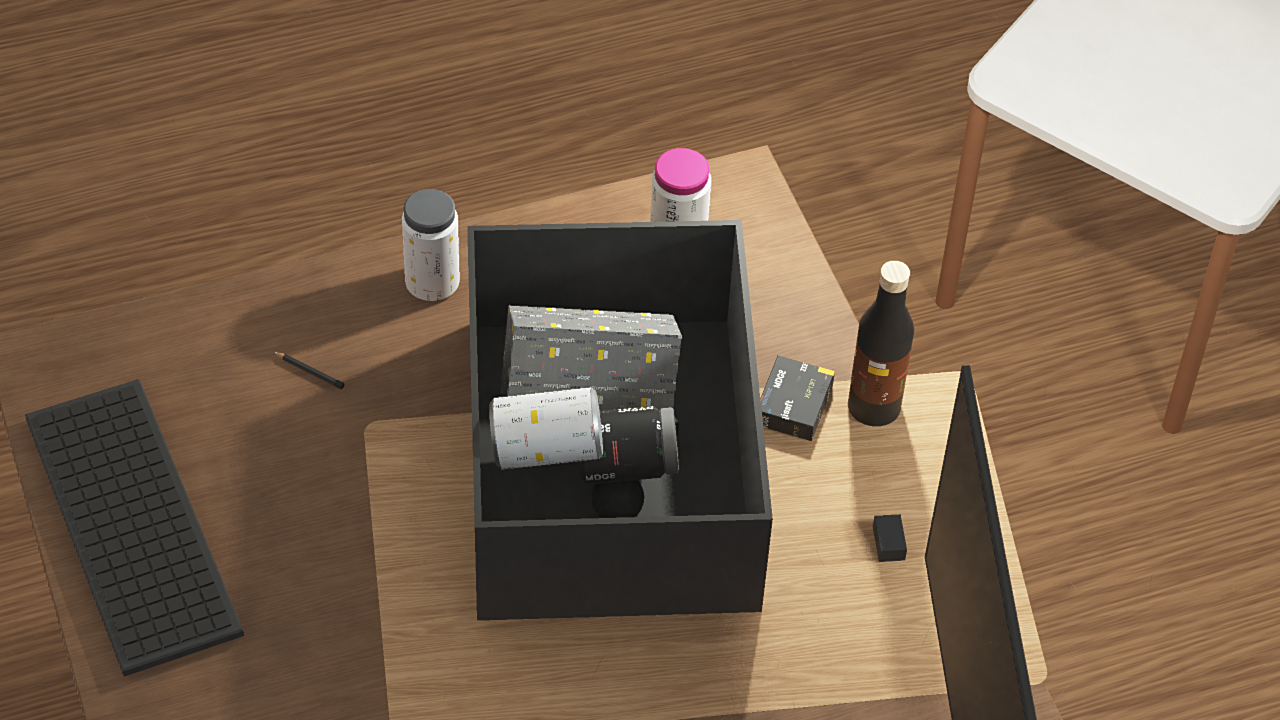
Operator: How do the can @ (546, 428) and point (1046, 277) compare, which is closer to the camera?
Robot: the can @ (546, 428)
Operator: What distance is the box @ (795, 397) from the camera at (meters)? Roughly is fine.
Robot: roughly 3.1 meters
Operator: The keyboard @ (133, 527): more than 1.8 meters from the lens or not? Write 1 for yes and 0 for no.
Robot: 1
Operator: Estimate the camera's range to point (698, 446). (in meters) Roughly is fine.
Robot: roughly 3.1 meters
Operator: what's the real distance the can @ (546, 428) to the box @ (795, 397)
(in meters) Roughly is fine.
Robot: roughly 0.4 meters
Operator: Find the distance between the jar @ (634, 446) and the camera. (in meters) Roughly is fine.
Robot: roughly 3.0 meters
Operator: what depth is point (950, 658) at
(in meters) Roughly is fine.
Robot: roughly 2.8 meters
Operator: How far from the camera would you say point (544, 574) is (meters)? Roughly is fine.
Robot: roughly 2.9 meters
